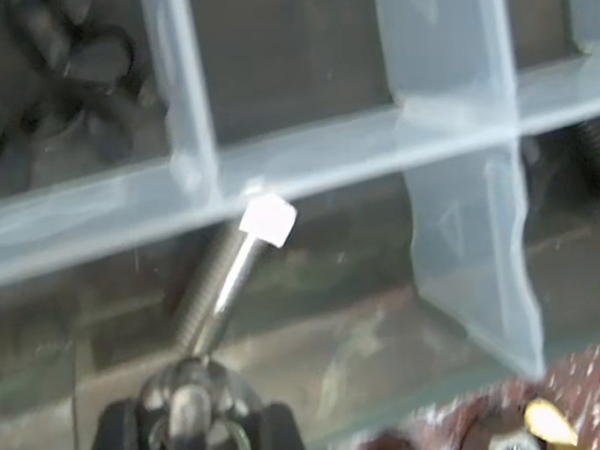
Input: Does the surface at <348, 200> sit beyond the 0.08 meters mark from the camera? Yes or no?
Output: Yes
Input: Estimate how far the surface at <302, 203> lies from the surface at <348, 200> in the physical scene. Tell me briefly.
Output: Estimated: 0.016 meters.
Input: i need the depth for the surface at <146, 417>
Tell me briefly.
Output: Approximately 0.095 meters.
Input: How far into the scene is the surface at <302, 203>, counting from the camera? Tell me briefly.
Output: 0.193 meters, roughly.
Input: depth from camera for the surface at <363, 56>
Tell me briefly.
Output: Its depth is about 0.187 meters.
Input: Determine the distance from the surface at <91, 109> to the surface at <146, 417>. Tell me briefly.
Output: It comes to 0.085 meters.
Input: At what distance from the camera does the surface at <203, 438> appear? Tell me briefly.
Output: The depth is 0.090 meters.
